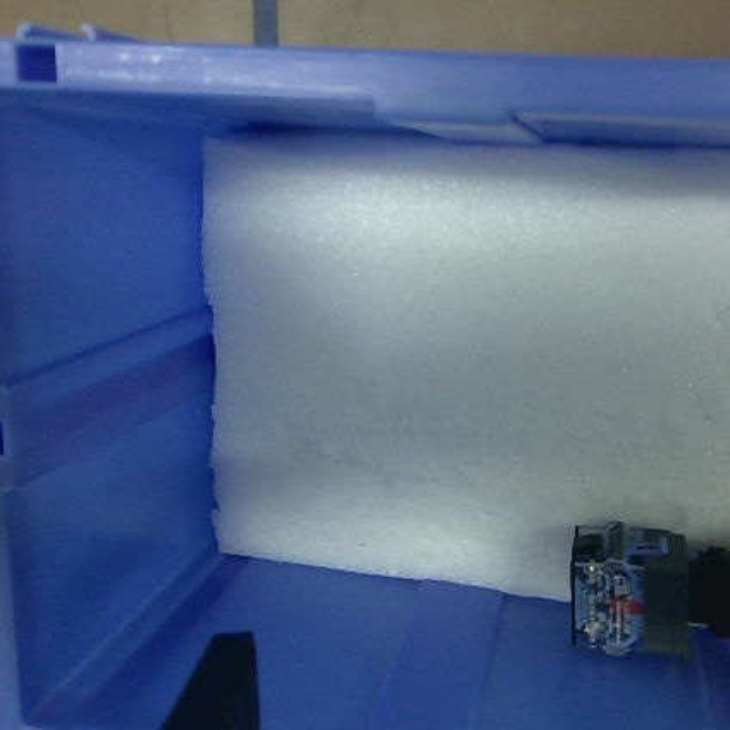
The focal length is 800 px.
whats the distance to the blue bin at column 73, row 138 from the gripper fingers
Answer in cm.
approximately 18 centimeters
